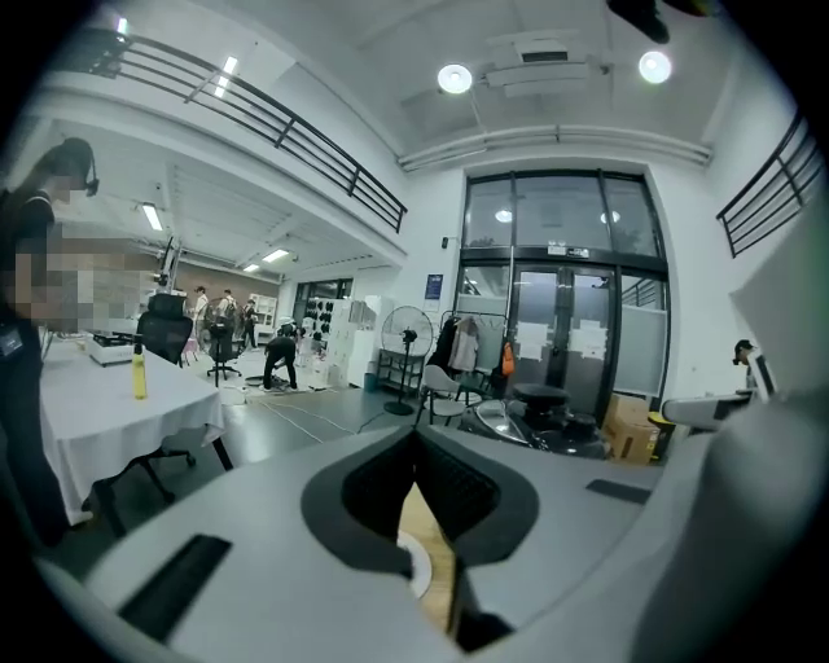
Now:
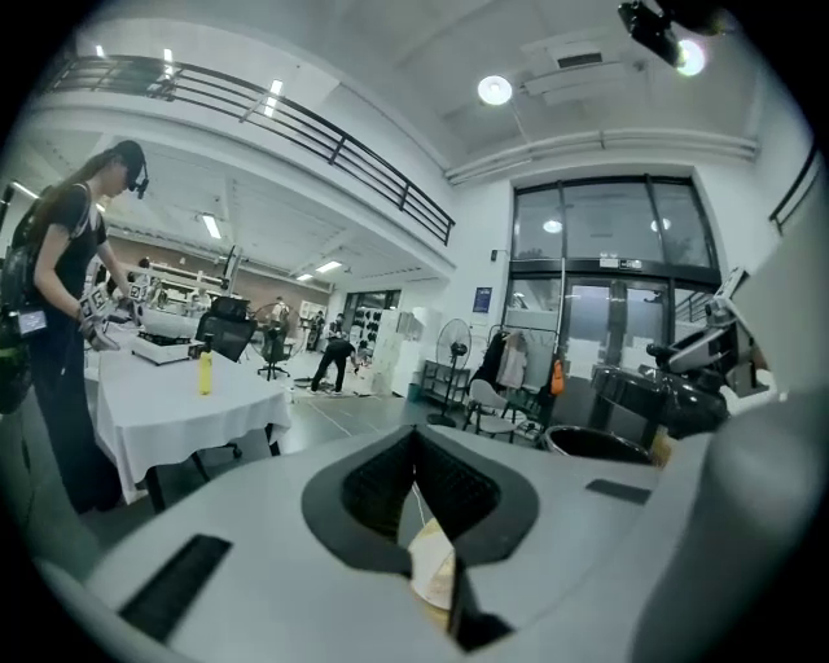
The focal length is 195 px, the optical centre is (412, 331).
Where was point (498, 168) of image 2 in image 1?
[452, 157]
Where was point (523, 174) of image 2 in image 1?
[477, 163]
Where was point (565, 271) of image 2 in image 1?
[514, 258]
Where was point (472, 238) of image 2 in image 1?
[423, 226]
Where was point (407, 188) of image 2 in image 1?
[358, 174]
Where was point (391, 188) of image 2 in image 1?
[343, 174]
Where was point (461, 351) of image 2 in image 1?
[412, 337]
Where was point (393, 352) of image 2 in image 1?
[347, 343]
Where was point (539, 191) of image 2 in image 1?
[492, 180]
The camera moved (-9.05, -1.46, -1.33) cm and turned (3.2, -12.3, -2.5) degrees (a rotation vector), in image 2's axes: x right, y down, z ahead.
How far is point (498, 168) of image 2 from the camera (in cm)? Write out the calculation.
Same point in image 1: (452, 157)
Lens distortion: too large to triangulate
Estimated depth ~ 300.1 cm
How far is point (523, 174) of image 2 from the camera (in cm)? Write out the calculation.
Same point in image 1: (477, 163)
Lens distortion: too large to triangulate
Estimated depth ~ 286.3 cm
